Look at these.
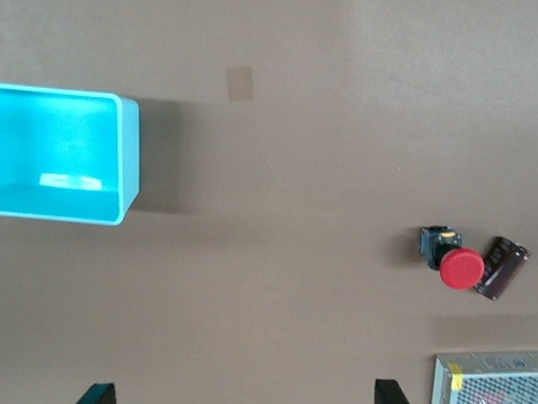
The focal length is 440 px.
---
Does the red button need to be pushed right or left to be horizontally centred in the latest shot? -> left
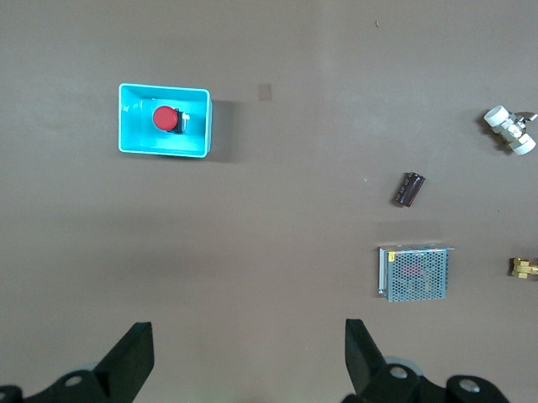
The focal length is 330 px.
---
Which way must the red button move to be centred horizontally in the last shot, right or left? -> right
